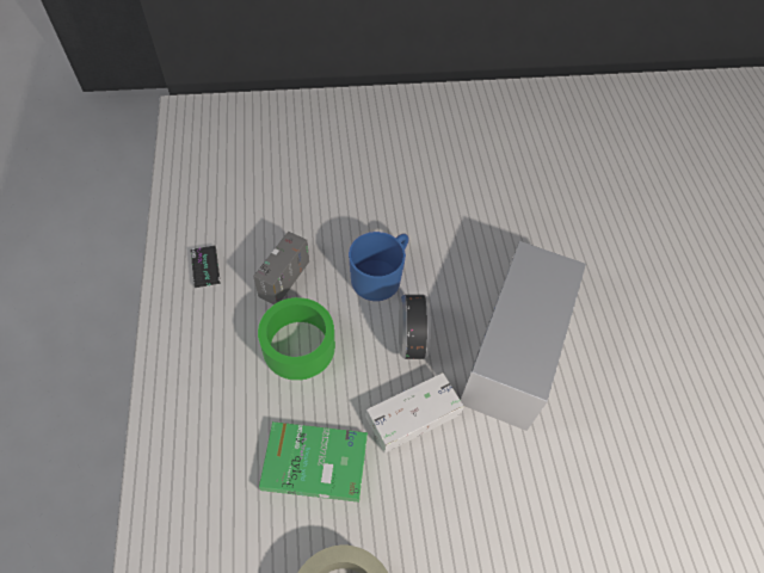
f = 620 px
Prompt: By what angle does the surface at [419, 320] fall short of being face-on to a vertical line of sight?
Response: Roughly 18°

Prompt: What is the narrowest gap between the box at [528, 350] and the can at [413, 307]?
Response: Roughly 5.8 cm

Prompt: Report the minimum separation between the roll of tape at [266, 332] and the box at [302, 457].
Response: Roughly 6.4 cm

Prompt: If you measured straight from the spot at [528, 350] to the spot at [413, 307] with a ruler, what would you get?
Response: Roughly 14.9 cm

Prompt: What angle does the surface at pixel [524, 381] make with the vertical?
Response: Roughly 90°

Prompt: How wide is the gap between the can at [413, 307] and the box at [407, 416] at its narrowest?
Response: Roughly 2.6 cm

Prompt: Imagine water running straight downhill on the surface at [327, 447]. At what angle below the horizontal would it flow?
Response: Roughly 0°

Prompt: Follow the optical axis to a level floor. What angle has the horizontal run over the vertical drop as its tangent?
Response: Roughly 32°

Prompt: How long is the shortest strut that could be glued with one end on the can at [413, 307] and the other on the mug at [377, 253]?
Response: Roughly 2.9 cm

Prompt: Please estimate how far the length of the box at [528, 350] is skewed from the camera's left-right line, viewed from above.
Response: Roughly 68°

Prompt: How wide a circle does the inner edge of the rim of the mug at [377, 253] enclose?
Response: Roughly 7.2 cm

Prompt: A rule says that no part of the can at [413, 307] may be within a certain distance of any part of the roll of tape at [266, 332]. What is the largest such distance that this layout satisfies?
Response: Roughly 8.6 cm

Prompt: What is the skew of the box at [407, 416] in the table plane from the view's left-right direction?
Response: Roughly 28°

